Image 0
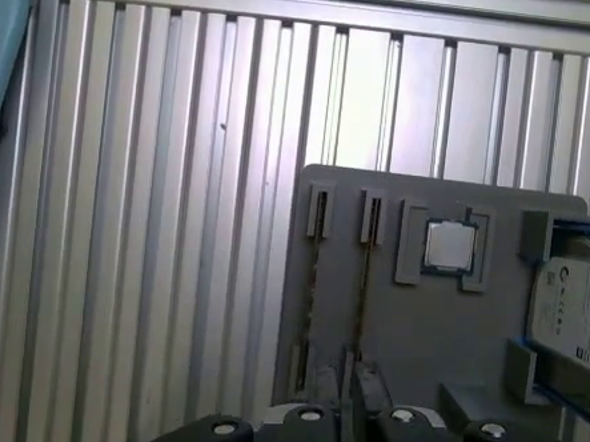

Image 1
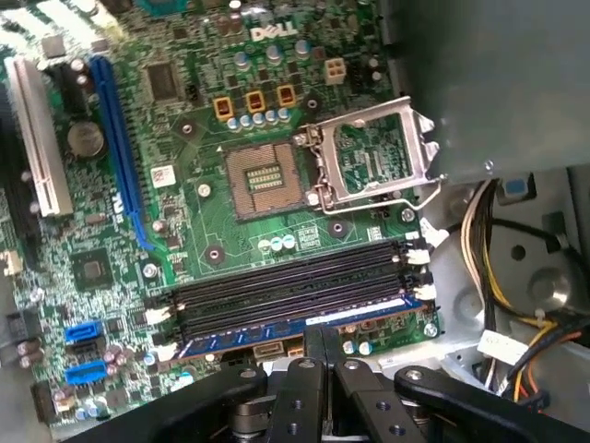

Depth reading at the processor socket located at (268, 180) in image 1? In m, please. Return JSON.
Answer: {"estimate_m": 0.214}
